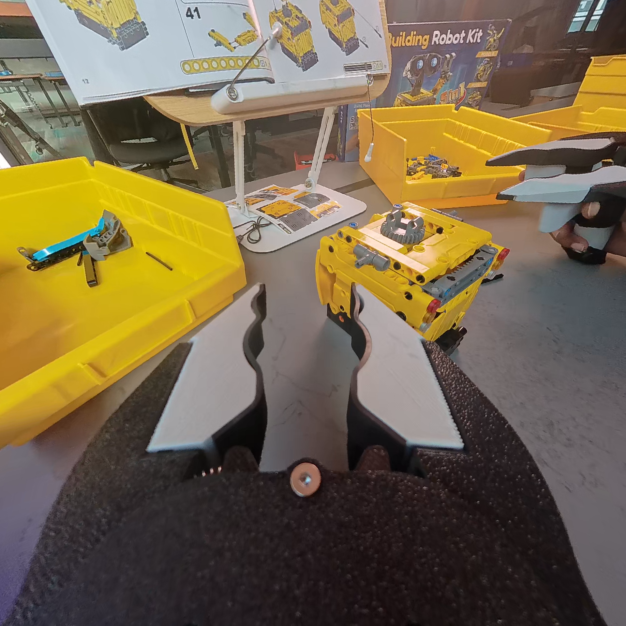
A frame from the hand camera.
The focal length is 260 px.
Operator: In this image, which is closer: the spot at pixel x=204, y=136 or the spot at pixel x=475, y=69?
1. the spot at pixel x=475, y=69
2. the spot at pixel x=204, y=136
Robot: 1.
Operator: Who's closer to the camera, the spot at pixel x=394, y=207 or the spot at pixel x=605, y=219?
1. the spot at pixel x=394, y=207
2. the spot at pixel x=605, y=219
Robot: 1.
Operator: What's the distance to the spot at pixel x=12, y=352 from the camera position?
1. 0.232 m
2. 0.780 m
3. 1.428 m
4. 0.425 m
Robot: 1.
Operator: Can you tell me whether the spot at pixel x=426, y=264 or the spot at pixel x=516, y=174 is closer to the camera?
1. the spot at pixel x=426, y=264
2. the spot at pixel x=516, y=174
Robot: 1.
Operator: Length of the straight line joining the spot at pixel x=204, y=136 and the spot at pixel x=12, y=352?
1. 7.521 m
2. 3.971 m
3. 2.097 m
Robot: 2.
